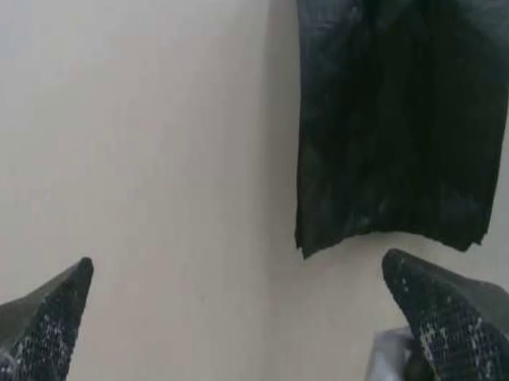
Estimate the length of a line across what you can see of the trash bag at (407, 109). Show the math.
Physical size ≈ 24.2 cm
Edge pixels: (300, 111), (507, 108)
Size in the image = √((507 − 300)² + (111 − 108)²) = 207 px
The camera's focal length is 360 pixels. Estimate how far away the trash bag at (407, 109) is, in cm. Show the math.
Depth = focal length × physical size / size in the image = 360 × 24.2 / 207 = 42.1 cm
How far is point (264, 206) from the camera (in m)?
0.507
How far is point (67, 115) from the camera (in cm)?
44.6
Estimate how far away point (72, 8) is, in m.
0.419
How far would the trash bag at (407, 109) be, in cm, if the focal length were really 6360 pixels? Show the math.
Depth = focal length × physical size / size in the image = 6360 × 24.2 / 207 = 743.5 cm
